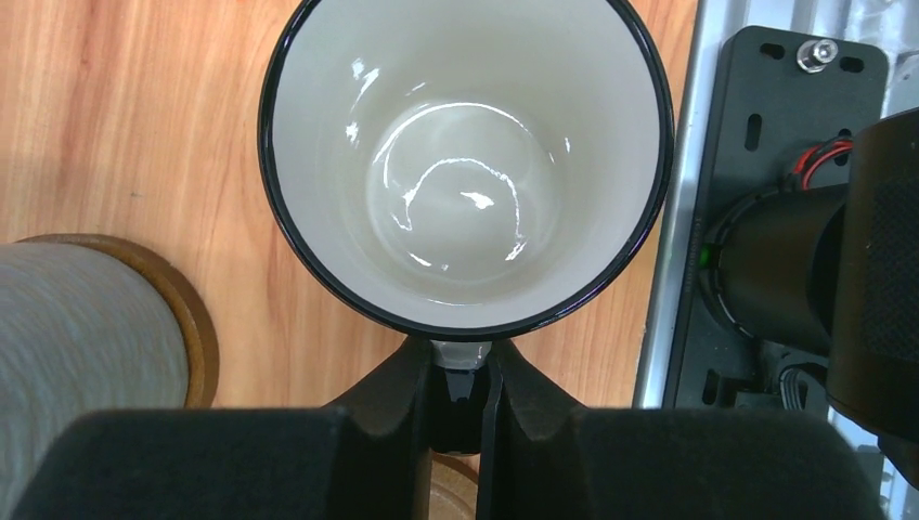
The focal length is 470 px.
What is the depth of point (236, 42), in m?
0.20
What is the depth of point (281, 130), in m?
0.10
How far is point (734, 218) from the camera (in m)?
0.19
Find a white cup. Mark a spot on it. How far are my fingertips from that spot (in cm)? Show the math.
Where the fingertips would meet: at (465, 323), depth ≈ 14.9 cm
White cup: at (467, 118), depth ≈ 13.0 cm
Ahead = object depth − fingertip depth = 13.0 − 14.9 = -1.9 cm
Right of the fingertips ≈ 0.1 cm
Down from the fingertips ≈ -5.9 cm
Distance = √(ahead² + right² + down²) = √((-1.9)² + 0.1² + (-5.9)²) = 6.2 cm
